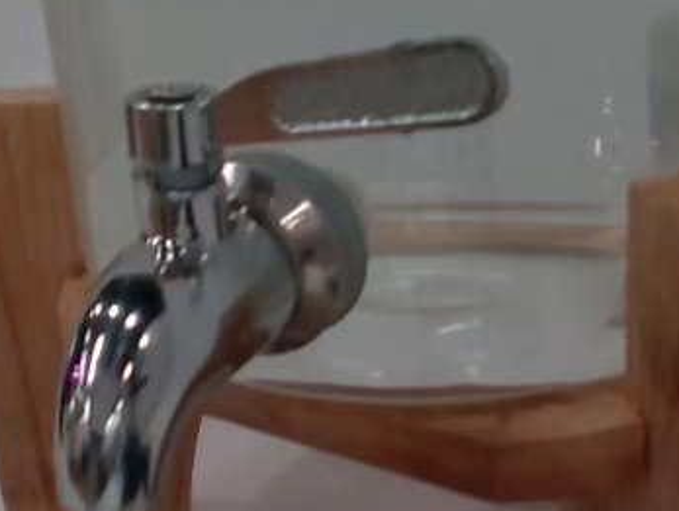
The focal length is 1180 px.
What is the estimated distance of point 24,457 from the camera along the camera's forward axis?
29.0 centimetres

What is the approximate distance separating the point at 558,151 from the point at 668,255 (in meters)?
0.040

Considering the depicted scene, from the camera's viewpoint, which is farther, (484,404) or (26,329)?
(26,329)

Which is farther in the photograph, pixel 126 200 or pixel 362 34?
pixel 126 200

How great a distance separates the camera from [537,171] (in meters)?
0.220

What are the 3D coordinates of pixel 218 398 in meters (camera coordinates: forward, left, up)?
(0.226, 0.023, -0.027)

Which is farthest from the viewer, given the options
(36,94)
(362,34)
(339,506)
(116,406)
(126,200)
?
(339,506)

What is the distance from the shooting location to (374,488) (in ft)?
1.229

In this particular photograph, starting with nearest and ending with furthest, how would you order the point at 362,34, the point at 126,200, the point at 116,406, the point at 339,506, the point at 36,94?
the point at 116,406
the point at 362,34
the point at 126,200
the point at 36,94
the point at 339,506

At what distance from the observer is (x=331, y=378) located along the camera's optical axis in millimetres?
214

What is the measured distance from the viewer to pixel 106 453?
0.163m

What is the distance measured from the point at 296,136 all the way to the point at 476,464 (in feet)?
0.232

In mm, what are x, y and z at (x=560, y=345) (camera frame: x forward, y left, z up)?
(210, -39, -16)

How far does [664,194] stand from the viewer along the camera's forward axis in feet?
0.601

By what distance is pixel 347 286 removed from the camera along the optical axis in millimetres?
195

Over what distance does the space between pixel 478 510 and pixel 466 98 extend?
0.780 feet

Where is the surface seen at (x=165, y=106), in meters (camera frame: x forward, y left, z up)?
(0.164, 0.024, 0.021)

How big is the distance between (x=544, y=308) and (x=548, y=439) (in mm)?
28

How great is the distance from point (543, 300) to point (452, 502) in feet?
0.533

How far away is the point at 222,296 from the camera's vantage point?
175mm

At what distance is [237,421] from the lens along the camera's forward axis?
0.228 m

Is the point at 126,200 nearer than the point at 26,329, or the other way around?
the point at 126,200
